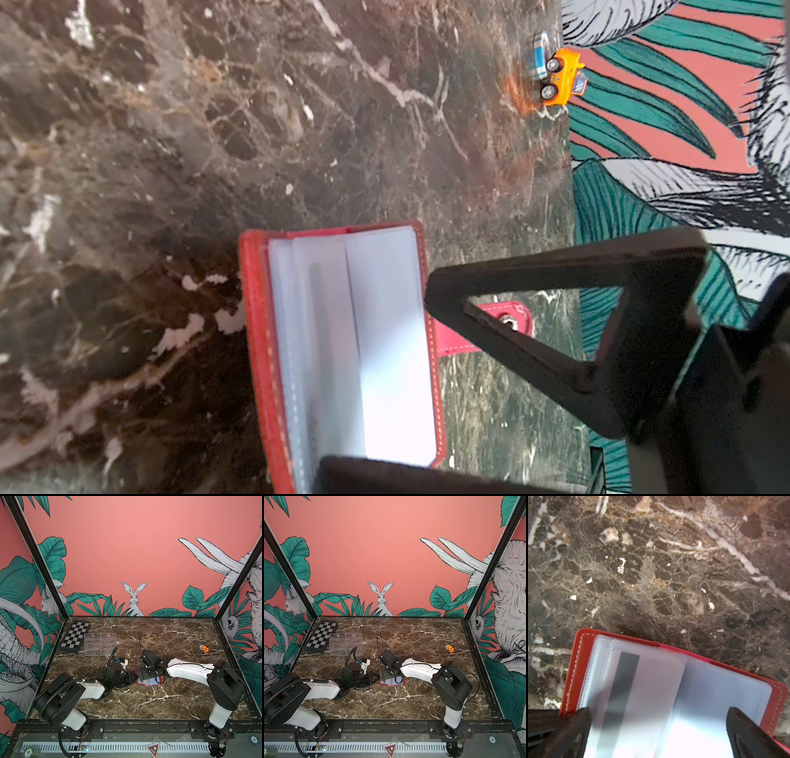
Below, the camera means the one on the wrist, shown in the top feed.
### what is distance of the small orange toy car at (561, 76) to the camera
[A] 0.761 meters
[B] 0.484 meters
[B]

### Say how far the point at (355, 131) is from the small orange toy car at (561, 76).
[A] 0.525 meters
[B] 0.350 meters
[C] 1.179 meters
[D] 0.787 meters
[B]

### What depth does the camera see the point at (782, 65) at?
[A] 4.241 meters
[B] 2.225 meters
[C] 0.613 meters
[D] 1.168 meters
[C]

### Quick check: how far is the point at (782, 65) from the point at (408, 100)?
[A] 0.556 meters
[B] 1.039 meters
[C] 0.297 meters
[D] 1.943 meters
[A]

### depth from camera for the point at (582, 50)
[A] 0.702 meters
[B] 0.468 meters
[A]

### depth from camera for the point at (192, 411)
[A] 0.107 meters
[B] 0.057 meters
[A]

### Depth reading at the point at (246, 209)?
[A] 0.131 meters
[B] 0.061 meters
[A]

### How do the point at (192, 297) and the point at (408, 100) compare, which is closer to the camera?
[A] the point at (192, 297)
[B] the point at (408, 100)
[A]

